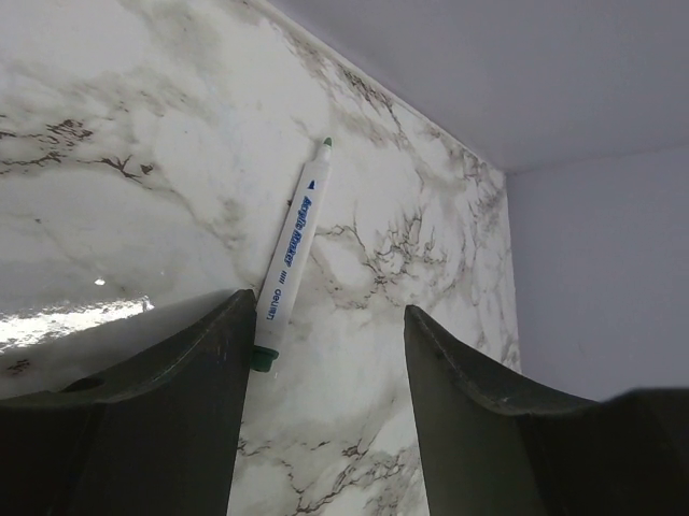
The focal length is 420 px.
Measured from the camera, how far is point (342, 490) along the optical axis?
0.653 ft

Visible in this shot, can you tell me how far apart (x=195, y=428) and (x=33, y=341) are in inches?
1.77

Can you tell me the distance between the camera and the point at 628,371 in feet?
1.820

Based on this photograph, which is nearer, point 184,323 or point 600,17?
point 184,323

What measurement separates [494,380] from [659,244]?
0.590 m

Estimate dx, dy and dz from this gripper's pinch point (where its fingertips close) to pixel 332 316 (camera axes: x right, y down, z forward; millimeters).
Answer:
(-1, 7, 52)

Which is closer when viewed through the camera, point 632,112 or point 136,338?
point 136,338

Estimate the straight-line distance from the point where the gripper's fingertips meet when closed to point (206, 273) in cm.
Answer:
4.4

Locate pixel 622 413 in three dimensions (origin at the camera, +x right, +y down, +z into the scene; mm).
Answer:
(23, 13, 36)

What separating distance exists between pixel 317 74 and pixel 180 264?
0.407 feet

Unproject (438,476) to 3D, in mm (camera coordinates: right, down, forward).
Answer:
(20, 48, 93)

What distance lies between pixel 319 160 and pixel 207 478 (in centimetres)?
13.7

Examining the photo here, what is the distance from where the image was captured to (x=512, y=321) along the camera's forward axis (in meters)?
0.547

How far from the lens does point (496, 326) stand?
1.551ft

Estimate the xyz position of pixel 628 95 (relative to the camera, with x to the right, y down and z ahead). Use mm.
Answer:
(232, -139, 344)

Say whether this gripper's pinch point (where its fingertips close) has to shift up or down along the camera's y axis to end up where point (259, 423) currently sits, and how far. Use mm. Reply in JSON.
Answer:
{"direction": "down", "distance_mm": 41}

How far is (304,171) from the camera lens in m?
0.188

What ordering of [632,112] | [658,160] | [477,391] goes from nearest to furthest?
[477,391], [632,112], [658,160]

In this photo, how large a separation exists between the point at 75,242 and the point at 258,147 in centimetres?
8.0

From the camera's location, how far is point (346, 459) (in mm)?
203

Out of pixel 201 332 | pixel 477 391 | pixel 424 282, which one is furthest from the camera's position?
pixel 424 282

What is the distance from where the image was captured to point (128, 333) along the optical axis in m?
0.117

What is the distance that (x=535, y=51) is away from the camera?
26.0cm

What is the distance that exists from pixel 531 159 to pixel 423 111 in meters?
0.273

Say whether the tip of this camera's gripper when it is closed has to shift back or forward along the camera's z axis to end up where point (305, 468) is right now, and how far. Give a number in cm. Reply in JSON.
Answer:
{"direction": "forward", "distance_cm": 2.8}

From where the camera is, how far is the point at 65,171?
106 millimetres

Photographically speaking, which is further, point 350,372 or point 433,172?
point 433,172
